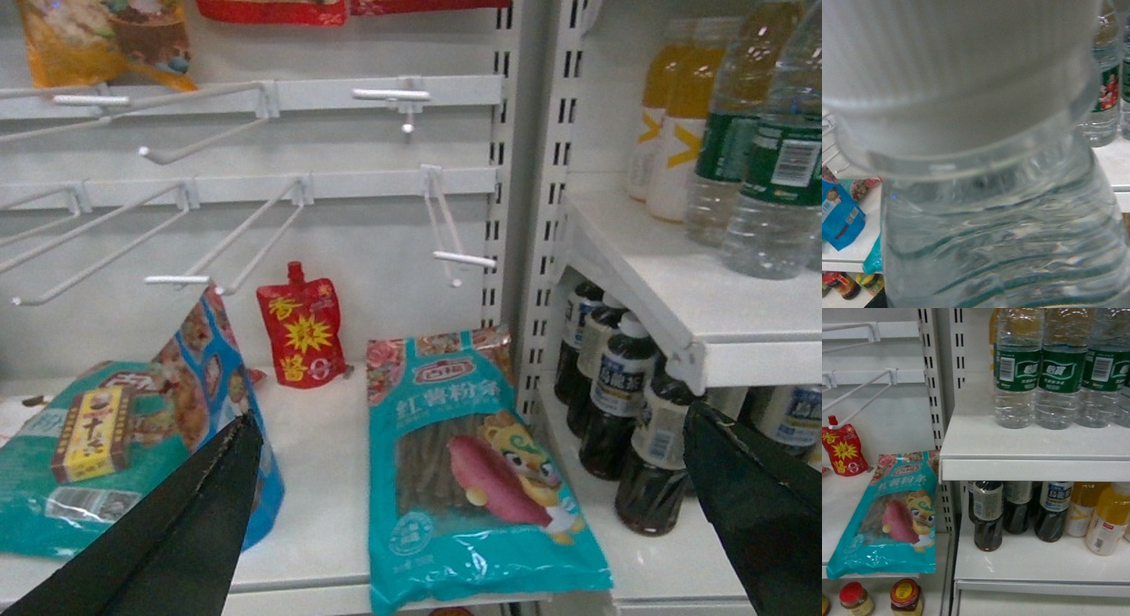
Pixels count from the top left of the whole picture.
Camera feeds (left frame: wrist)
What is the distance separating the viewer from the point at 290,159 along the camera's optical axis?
0.60 metres

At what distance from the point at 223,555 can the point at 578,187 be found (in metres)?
0.64

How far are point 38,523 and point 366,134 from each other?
0.50 meters

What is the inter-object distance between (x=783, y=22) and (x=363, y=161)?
40.9 centimetres

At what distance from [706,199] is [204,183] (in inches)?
20.51

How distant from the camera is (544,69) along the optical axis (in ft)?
1.95

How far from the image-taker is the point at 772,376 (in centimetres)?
33.9

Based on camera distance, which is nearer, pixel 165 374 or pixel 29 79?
pixel 165 374

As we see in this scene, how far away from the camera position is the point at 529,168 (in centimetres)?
66.1

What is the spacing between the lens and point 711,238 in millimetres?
469

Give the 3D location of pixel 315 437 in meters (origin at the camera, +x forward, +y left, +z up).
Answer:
(0.615, 0.126, -0.139)

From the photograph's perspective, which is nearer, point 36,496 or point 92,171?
point 36,496

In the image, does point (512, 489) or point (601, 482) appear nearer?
point (512, 489)

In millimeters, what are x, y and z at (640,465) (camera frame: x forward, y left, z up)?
(518, -221, -147)

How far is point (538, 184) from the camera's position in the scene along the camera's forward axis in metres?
0.65

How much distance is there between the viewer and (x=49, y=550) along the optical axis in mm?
457

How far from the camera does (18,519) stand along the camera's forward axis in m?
0.46
